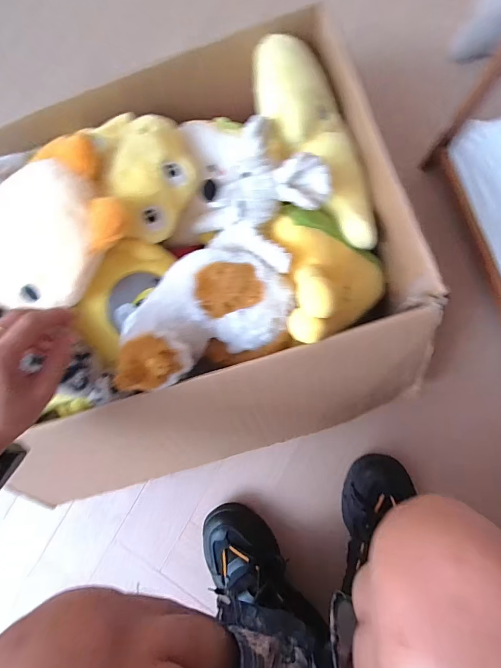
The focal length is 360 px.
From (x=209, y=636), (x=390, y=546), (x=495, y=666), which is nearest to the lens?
(x=495, y=666)

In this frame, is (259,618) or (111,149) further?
(111,149)

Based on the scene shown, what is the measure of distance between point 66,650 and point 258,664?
0.182 meters

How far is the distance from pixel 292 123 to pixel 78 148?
10.00 inches

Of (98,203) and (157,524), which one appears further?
(157,524)

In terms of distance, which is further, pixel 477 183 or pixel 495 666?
pixel 477 183

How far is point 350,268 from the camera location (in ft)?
1.479

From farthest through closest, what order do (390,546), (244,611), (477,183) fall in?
(477,183) → (244,611) → (390,546)

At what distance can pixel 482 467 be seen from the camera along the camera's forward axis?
616 mm

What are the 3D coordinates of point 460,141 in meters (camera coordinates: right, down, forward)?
(0.354, -0.323, 0.606)

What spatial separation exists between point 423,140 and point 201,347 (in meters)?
0.571

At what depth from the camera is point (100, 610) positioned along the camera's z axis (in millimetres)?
253

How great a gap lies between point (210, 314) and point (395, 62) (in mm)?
691

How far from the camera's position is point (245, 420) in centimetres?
48.2

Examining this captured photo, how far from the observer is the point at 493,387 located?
1.999 feet

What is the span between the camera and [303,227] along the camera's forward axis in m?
0.433

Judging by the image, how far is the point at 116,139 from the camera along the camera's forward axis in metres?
0.442

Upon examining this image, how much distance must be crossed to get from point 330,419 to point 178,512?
0.339 m

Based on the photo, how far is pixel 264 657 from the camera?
0.322m

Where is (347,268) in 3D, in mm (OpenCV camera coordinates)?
(121, -82, 448)

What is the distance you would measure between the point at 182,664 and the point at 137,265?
1.297ft

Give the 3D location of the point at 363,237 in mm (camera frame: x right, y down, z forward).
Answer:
(139, -118, 440)

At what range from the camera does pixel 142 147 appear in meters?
0.430
